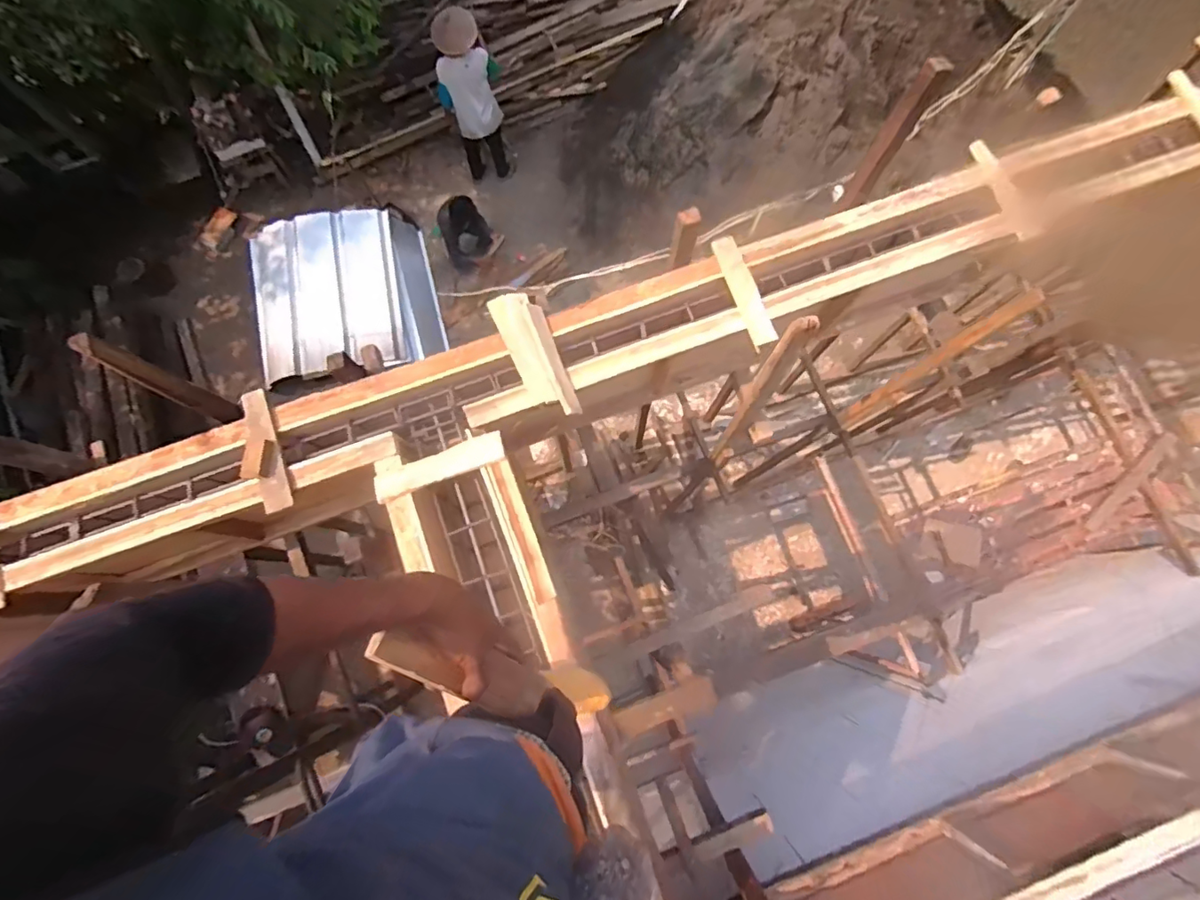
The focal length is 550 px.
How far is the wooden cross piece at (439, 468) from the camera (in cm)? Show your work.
Endpoints: (374, 490), (503, 443)
Real size ≈ 36.4 cm
Size in the image = √((503 − 374)² + (490 − 443)²) = 137 px
Depth = focal length × real size ÷ size in the image = 550 × 36.4 ÷ 137 = 146.1 cm
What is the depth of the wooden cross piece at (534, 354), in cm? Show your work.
Endpoints: (508, 293), (565, 415)
Real size ≈ 37.3 cm
Size in the image = √((565 − 508)² + (415 − 293)²) = 135 px
Depth = focal length × real size ÷ size in the image = 550 × 37.3 ÷ 135 = 152.0 cm
